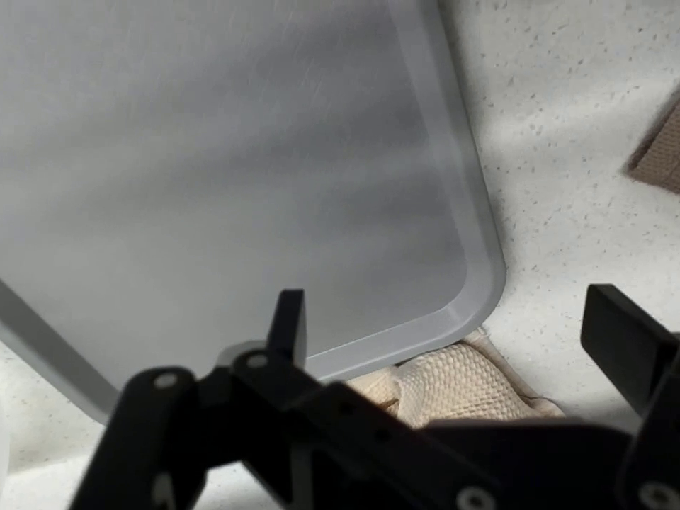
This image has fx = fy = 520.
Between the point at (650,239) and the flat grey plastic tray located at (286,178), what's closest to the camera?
the flat grey plastic tray located at (286,178)
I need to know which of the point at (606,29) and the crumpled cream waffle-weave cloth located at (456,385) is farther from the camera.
the crumpled cream waffle-weave cloth located at (456,385)
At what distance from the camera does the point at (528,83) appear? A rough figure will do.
28 centimetres
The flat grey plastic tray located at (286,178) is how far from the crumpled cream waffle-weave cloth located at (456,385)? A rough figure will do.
19 centimetres
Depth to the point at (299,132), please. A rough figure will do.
28 centimetres
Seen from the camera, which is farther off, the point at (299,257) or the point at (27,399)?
the point at (27,399)
